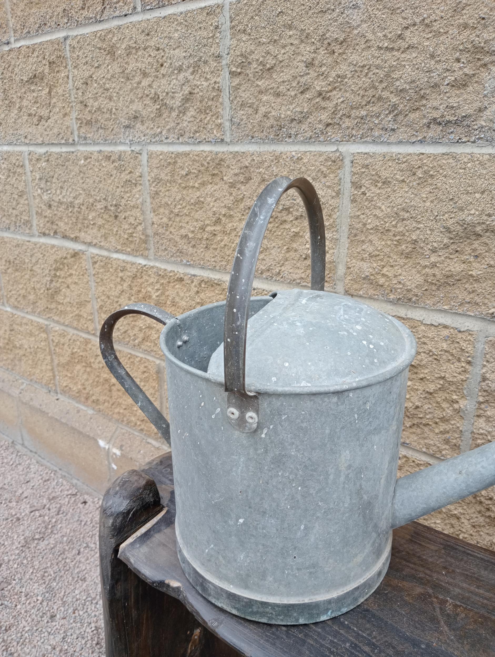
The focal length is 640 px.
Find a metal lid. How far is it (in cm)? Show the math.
Pixel: (320, 345)
Opposite edges: (213, 353), (415, 341)
Size in the image = sqrt((415 - 213)^2 + (353 - 341)^2) = 202 px
Actual size ≈ 18.8 cm
Depth = focal length * actual size / size in the image = 640 * 18.8 / 202 = 59.6 cm
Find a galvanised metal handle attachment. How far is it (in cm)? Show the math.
Pixel: (243, 290)
Opposite edges: (229, 420), (294, 178)
Size in the image = sqrt((294 - 229)^2 + (420 - 178)^2) = 251 px
Actual size ≈ 21.3 cm
Depth = focal length * actual size / size in the image = 640 * 21.3 / 251 = 54.3 cm
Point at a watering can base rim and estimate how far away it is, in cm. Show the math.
Pixel: (284, 608)
Opposite edges: (189, 581), (367, 596)
Size in the image = sqrt((367 - 189)^2 + (596 - 581)^2) = 179 px
Actual size ≈ 17.6 cm
Depth = focal length * actual size / size in the image = 640 * 17.6 / 179 = 62.9 cm
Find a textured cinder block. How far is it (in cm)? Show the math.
Pixel: (227, 201)
Opposite edges: (151, 201), (335, 215)
Size in the image = sqrt((335 - 151)^2 + (215 - 201)^2) = 185 px
Actual size ≈ 29.2 cm
Depth = focal length * actual size / size in the image = 640 * 29.2 / 185 = 101.0 cm
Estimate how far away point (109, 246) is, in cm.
122.8
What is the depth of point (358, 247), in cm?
88.6
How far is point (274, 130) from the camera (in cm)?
91.8
